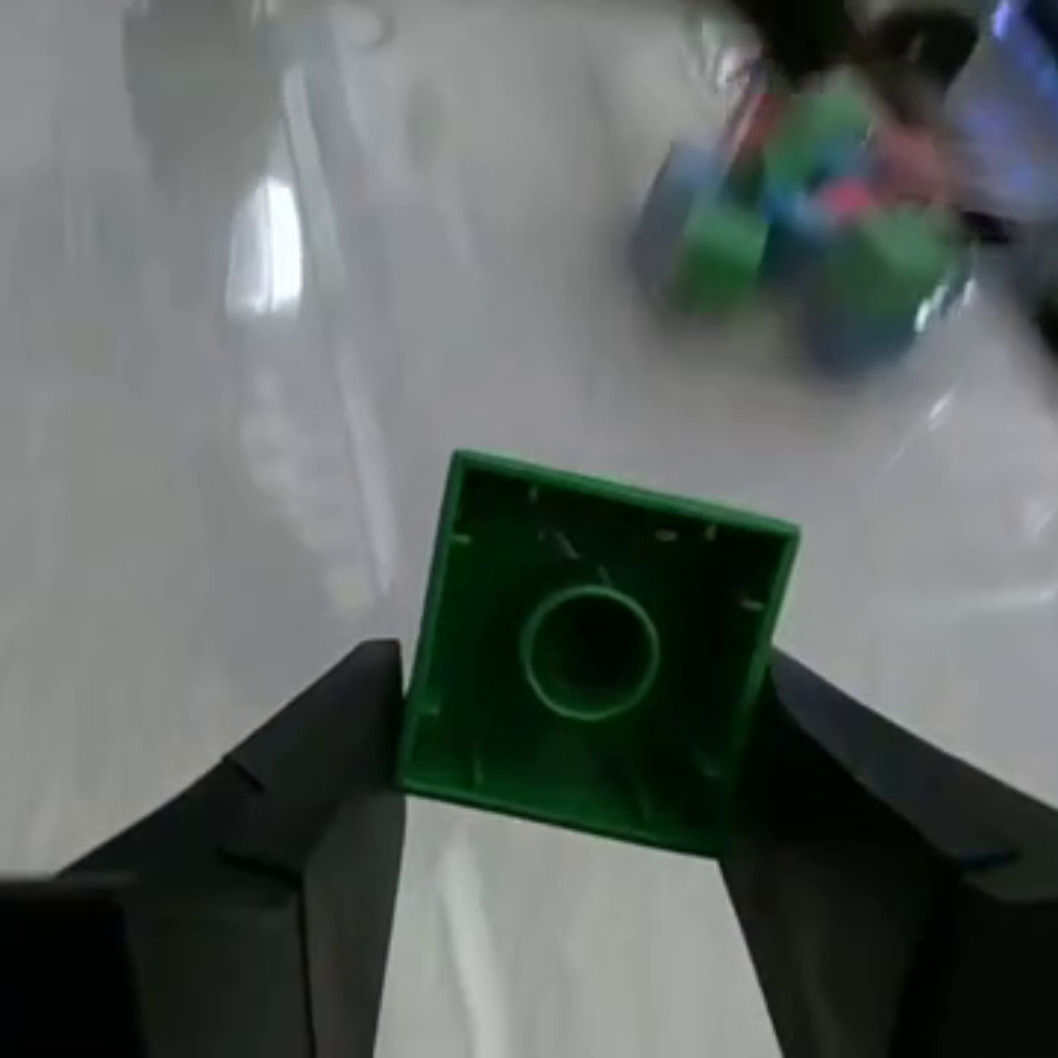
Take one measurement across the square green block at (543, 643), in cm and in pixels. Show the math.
Real span ≈ 3.2 cm
Edge pixels: (426, 617), (758, 692)
Span in the image = sqrt((758 - 426)^2 + (692 - 617)^2) = 340 px
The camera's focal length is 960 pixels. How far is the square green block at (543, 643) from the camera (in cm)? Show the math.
Distance from the camera = focal length * real span / span in the image = 960 * 3.2 / 340 = 9.0 cm
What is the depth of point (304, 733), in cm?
8.1
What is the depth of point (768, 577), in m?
0.091
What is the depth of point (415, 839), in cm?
25.0
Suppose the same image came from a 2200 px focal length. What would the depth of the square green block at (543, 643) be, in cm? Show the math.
Distance from the camera = focal length * real span / span in the image = 2200 * 3.2 / 340 = 20.7 cm
